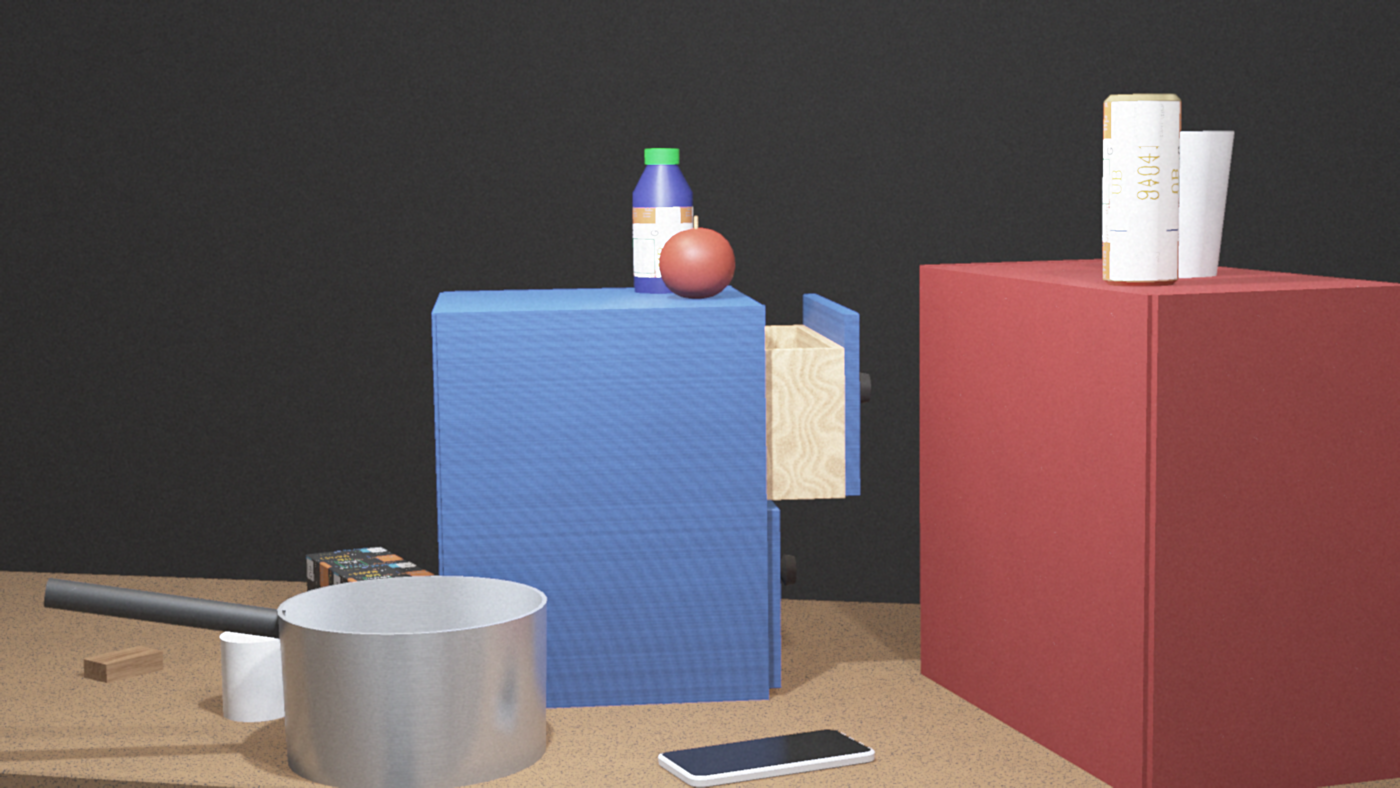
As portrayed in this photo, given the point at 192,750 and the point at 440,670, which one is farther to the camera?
the point at 192,750

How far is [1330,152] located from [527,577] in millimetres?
2920

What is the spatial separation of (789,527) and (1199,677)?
2.934 meters

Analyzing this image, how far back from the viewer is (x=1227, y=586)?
142.0 centimetres

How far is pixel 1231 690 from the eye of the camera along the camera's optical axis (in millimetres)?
1430

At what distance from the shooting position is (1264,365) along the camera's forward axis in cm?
141.0

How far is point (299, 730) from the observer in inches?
59.50

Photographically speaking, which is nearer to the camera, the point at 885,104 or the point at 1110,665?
the point at 1110,665

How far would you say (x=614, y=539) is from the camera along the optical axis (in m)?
1.684

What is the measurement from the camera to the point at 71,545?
4491 mm

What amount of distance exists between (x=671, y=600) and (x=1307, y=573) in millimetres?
513

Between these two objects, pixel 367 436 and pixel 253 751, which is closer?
pixel 253 751

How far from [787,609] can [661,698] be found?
364mm

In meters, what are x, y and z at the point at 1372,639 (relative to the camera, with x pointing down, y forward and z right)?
(0.172, 1.460, 0.471)

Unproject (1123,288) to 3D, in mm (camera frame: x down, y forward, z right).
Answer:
(-74, 1452, 295)

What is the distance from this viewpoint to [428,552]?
4.424m

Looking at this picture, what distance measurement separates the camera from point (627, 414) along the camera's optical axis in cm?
167.3
